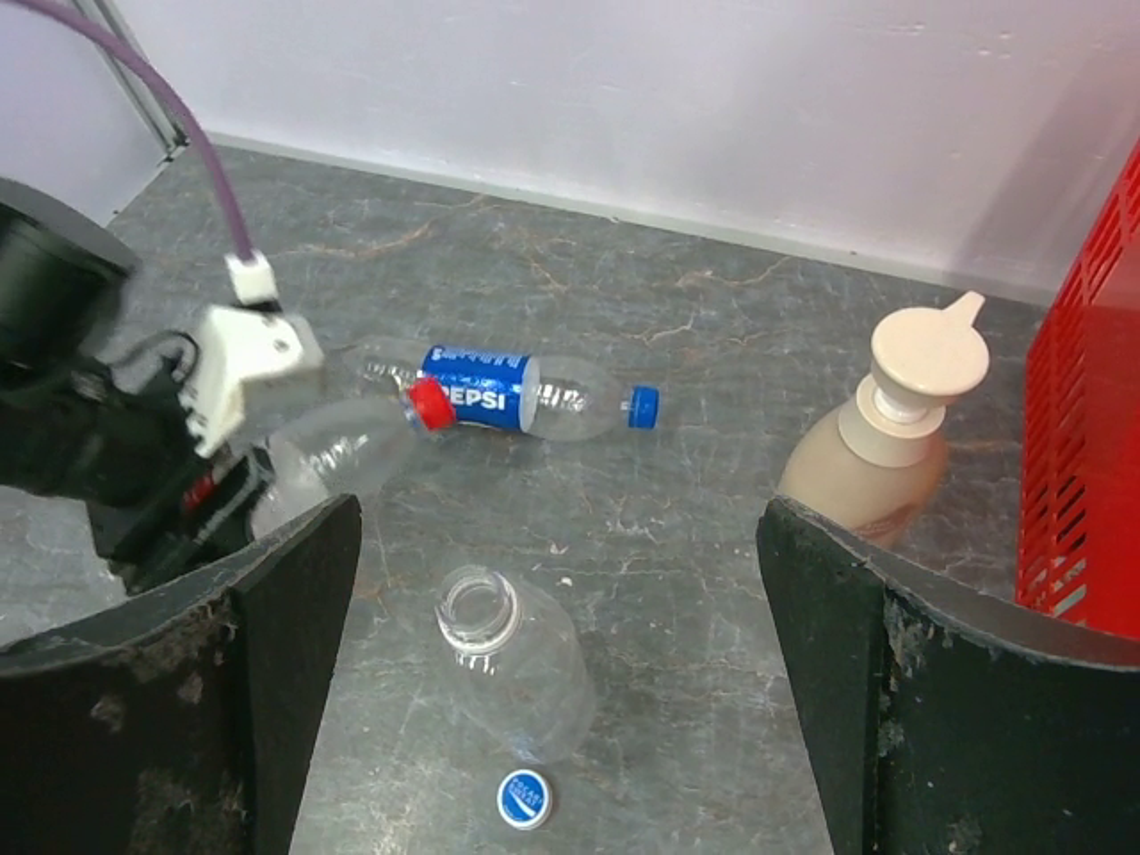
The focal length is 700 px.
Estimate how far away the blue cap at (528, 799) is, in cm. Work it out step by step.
Actual span ≈ 3.0 cm
Edge pixels: (497, 799), (551, 799)
Apparent span = 551 − 497 = 54 px
Depth = focal length × actual span ÷ apparent span = 700 × 3.0 ÷ 54 = 38.9 cm
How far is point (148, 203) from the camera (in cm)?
74.0
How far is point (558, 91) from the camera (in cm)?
61.5
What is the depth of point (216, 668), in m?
0.088
